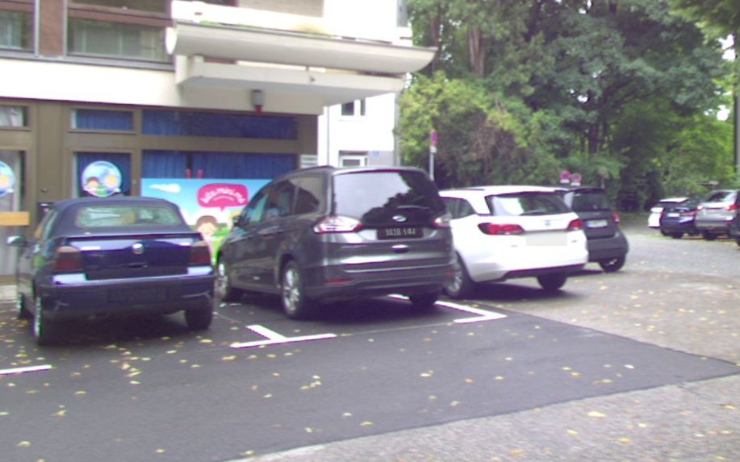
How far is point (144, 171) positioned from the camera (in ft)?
46.2

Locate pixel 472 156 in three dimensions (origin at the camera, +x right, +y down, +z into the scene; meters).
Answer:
(4.63, -3.29, 35.98)

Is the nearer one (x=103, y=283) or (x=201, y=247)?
(x=103, y=283)

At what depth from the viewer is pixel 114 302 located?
8039 millimetres

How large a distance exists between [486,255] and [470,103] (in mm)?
25484

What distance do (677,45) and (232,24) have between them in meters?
39.5

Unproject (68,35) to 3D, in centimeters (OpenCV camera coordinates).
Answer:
(-472, -306, 1349)

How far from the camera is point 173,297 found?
8262 millimetres

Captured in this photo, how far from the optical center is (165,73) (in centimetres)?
1392

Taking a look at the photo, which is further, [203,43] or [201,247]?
[203,43]

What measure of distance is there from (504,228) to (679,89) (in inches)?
1276

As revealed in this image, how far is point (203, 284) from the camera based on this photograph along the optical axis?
8276 millimetres

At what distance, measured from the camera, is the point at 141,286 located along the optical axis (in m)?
8.17

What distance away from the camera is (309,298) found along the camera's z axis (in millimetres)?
8982

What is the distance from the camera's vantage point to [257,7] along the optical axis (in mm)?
14510

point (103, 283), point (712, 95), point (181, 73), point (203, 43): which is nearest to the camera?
point (103, 283)

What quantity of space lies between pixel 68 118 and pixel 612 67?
30.2m

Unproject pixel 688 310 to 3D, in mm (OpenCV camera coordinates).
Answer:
(3691, 921, 9002)

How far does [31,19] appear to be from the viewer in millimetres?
15932

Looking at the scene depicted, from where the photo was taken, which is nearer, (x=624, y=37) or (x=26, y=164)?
(x=26, y=164)

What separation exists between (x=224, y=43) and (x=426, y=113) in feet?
72.0

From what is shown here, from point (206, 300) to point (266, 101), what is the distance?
6.81 metres

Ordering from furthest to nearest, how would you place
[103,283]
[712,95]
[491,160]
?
[712,95] > [491,160] > [103,283]
